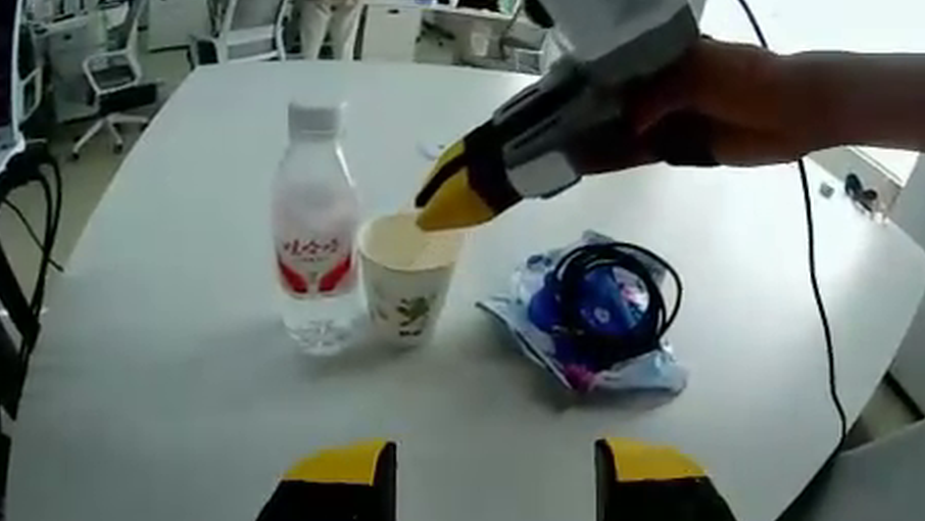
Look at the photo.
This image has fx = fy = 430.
Suppose wrapping paper unrolled sideways across the frame reached the bottle at x=313, y=207 first and the blue packet at x=613, y=297 second. Which edge, right or left, did it start at?
Left.
Does the blue packet at x=613, y=297 lie within pixel columns 0 to width / 2?
No.
If every pixel's x were replaced by width minus x, which side would the bottle at x=313, y=207 land on, right or left?
Right.
